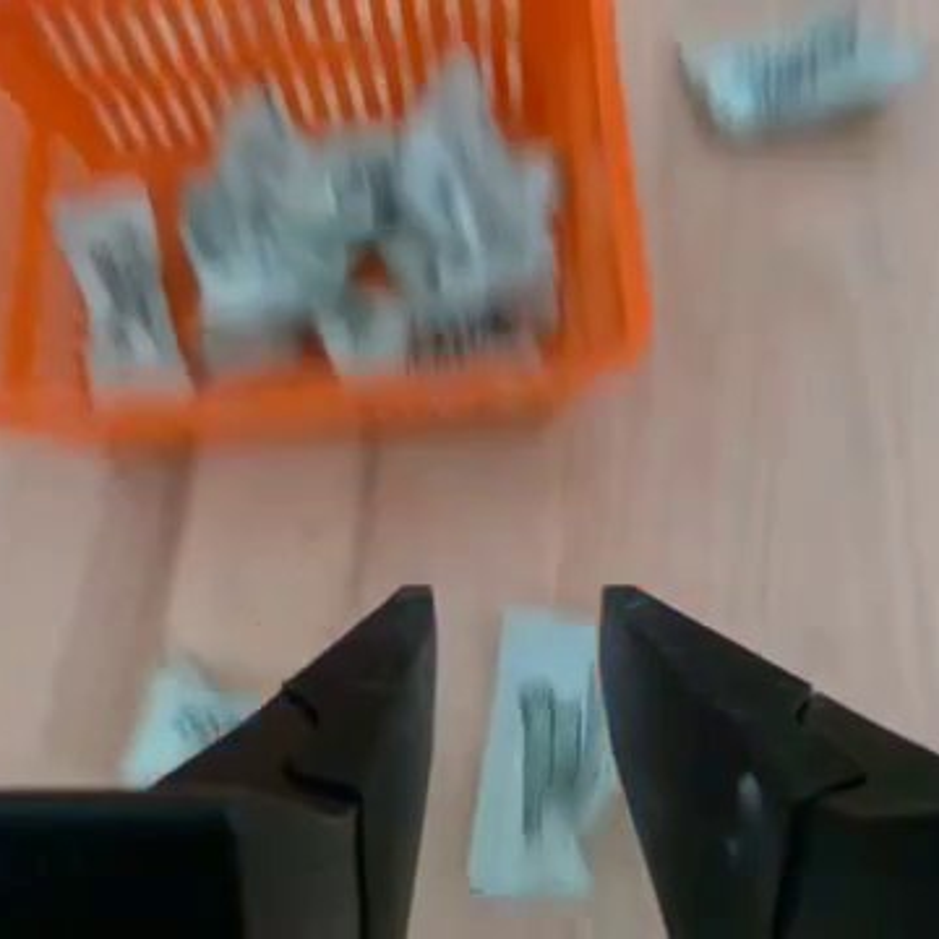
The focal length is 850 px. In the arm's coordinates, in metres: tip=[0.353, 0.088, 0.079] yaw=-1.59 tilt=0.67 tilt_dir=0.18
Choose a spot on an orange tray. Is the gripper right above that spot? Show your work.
Orange tray: pixel (611, 314)
Going straight down, the gripper lands at: (539, 670)
Gap right in the picture ≈ 0.018 m
Gap up in the picture ≈ 0.061 m
Picture right, in the arm's axes = (cos(yaw), sin(yaw)) = (cos(-1.59), sin(-1.59)) = (-0.019, -1.000)
Picture up, in the arm's axes = (-sin(yaw), cos(yaw)) = (1.000, -0.019)
Move = gap right × picture right + gap up × picture up = 0.018 × (-0.019, -1.000) + 0.061 × (1.000, -0.019) = (0.061, -0.019) m
New position = tip + move = (0.353, 0.088) + (0.061, -0.019) = (0.414, 0.069) m
Length of the move = √(0.061² + (-0.019)²) = 0.064 m
Lined up (within 0.02 m)? 0.064 ≥ 0.02, so no
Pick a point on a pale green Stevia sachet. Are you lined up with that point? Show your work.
Pale green Stevia sachet: pixel (538, 760)
Going straight down, the gripper lands at: (539, 670)
Gap right in the picture ≈ -0.001 m
Gap up in the picture ≈ -0.019 m
Picture right, in the arm's axes = (cos(yaw), sin(yaw)) = (cos(-1.59), sin(-1.59)) = (-0.019, -1.000)
Picture up, in the arm's axes = (-sin(yaw), cos(yaw)) = (1.000, -0.019)
Move = gap right × picture right + gap up × picture up = -0.001 × (-0.019, -1.000) + (-0.019) × (1.000, -0.019) = (-0.019, 0.001) m
New position = tip + move = (0.353, 0.088) + (-0.019, 0.001) = (0.334, 0.089) m
Length of the move = √((-0.019)² + 0.001²) = 0.019 m
Lined up (within 0.02 m)? 0.019 < 0.02, so yes
